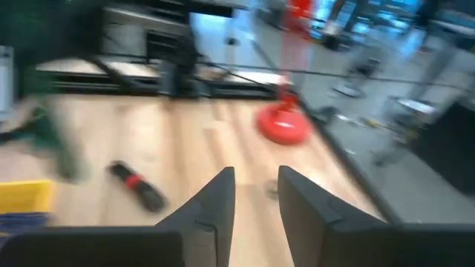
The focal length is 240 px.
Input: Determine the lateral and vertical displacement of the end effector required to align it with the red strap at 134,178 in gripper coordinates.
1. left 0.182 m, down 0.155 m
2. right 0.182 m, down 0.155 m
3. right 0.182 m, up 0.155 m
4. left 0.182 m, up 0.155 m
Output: 1. left 0.182 m, down 0.155 m
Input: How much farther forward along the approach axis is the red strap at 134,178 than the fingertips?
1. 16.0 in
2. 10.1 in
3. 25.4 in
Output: 2. 10.1 in
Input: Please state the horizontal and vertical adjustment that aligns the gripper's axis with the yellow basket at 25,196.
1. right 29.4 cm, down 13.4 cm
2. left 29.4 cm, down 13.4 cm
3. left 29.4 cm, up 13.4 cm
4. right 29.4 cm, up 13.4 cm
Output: 2. left 29.4 cm, down 13.4 cm
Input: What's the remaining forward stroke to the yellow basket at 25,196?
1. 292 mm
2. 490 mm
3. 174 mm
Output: 3. 174 mm
